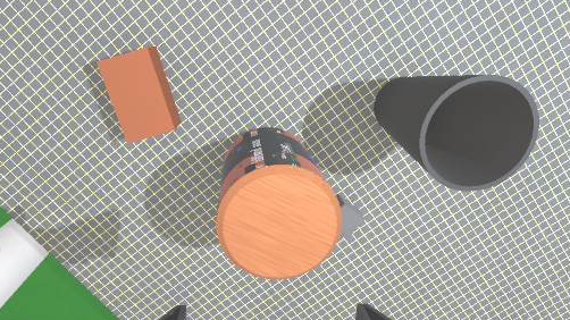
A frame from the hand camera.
Distance, please: fingertips to the cup @ (461, 126). No need to be exact. Answer: 22 centimeters
How far must I translate sideways so my jaws align with the can @ (275, 207)? No need to be exact. Answer: right: 1 centimeter
Should the jaws be shifted right to match up with the block @ (139, 93)? Answer: no
Along the approach direction, how far is the can @ (275, 207) past the fingertips? No need to be exact. Answer: 10 centimeters
Along the approach axis, how far is the block @ (139, 93) ahead of the jaws? No need to be exact. Answer: 18 centimeters
Please tell me how far I should go up or down in the end effector's frame to center on the block @ (139, 93). No need to be exact. Answer: up: 5 centimeters
